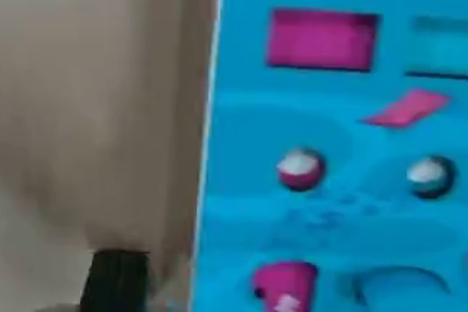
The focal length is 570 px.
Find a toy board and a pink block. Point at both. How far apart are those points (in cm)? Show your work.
Toy board: at (407, 200), depth ≈ 14.3 cm
Pink block: at (306, 38), depth ≈ 13.3 cm
Gap across the image ≈ 4.9 cm
Depth gap = 14.3 - 13.3 = 1.0 cm
Straight-line distance = √(gap across the image² + depth gap²) = √(4.9² + 1.0²) = 5.0 cm
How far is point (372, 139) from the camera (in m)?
0.14
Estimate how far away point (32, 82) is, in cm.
14.1
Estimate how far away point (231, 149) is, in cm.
14.0
